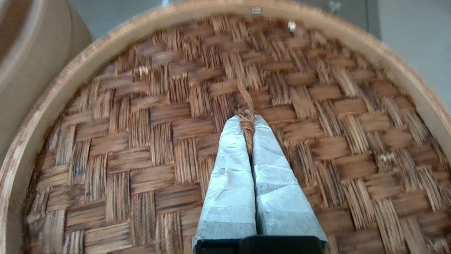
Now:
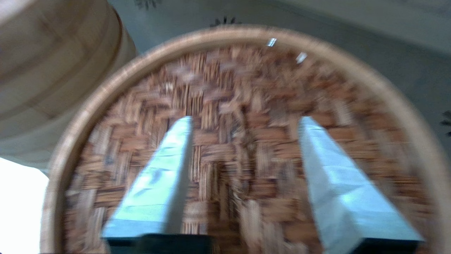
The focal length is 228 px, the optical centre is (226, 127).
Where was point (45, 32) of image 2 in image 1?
out of view
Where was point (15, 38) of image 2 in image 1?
out of view
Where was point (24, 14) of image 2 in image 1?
out of view
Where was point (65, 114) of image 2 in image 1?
out of view
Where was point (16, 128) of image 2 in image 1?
out of view
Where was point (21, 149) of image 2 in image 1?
out of view
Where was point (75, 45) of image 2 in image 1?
out of view
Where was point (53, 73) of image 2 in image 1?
out of view
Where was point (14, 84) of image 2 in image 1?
out of view
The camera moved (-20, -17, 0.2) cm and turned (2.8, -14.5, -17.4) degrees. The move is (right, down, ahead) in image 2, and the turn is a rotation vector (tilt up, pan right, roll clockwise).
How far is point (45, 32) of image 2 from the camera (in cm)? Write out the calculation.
In image 1: out of view, so can't triangulate
Depth by eye ≈ 24.2 cm
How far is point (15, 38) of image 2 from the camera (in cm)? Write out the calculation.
In image 1: out of view, so can't triangulate
Depth by eye ≈ 21.9 cm
